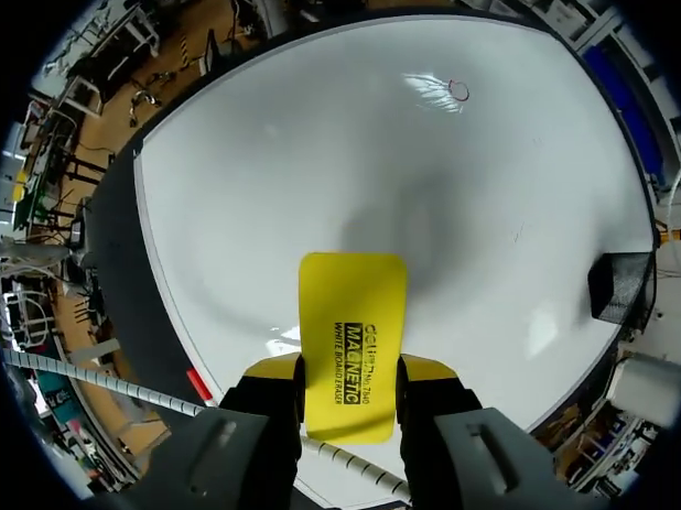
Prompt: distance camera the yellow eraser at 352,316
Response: 0.093 meters.

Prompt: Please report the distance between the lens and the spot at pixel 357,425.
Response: 0.090 meters.

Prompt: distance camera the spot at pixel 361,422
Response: 0.090 meters.

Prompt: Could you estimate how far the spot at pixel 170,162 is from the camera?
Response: 0.195 meters.

